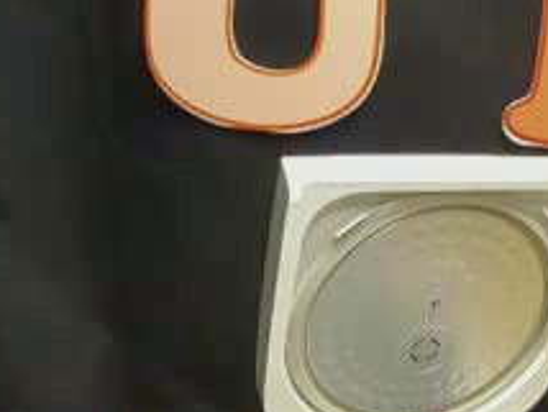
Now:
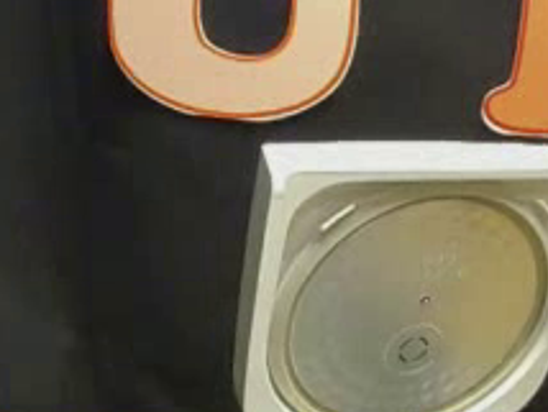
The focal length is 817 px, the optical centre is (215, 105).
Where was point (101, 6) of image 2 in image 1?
[137, 22]
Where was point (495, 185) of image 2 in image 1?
[502, 196]
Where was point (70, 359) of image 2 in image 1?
[107, 358]
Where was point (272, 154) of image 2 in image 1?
[291, 166]
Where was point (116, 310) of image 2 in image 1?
[150, 312]
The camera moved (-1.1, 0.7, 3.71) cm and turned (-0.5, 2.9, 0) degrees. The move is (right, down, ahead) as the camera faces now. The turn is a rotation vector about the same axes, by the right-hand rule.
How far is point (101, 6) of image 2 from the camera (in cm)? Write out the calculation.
Same point in image 1: (137, 22)
Lens distortion: too large to triangulate
Depth by eye ≈ 90.4 cm
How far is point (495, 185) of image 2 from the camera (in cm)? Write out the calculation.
Same point in image 1: (502, 196)
Lens distortion: too large to triangulate
Depth by eye ≈ 46.3 cm
